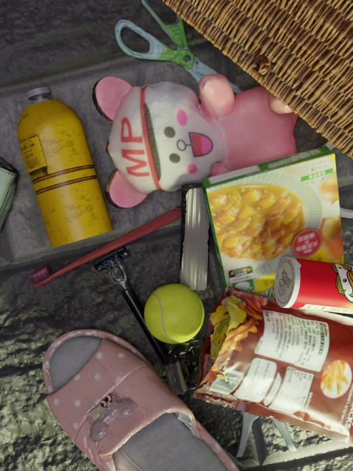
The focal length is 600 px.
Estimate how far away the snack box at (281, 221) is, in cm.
62.5
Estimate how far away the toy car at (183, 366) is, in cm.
64.6
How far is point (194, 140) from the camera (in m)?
0.58
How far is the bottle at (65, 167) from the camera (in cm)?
64.1
